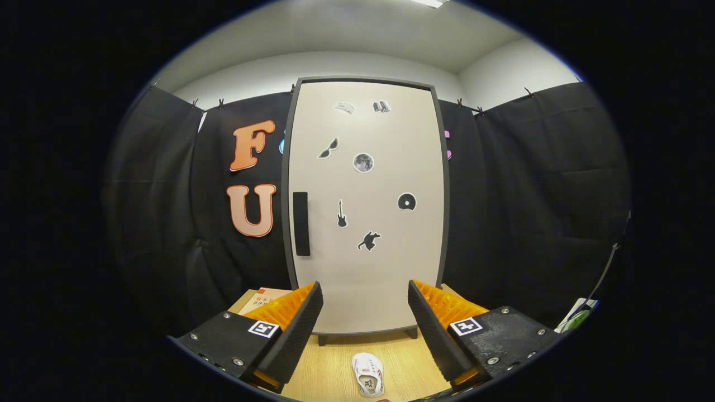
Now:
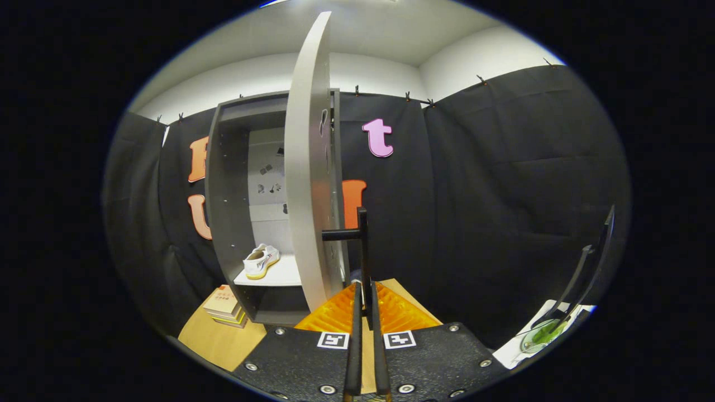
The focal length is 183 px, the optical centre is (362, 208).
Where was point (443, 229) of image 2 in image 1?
[491, 234]
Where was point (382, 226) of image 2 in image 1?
hidden
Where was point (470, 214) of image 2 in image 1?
[517, 220]
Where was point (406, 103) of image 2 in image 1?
[459, 109]
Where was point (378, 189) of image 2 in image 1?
hidden
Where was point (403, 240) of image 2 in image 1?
[454, 243]
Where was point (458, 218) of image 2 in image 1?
[507, 223]
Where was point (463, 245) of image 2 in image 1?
[509, 250]
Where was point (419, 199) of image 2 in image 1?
[473, 204]
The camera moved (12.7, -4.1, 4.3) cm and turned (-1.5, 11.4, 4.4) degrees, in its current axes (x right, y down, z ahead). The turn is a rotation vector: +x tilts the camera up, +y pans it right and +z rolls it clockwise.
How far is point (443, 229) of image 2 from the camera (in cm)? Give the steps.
Match in image 1: (491, 234)
Lens distortion: too large to triangulate
Depth by eye ≈ 105.0 cm
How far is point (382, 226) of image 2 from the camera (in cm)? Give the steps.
Match in image 1: hidden, so can't triangulate
Depth by eye ≈ 102.1 cm
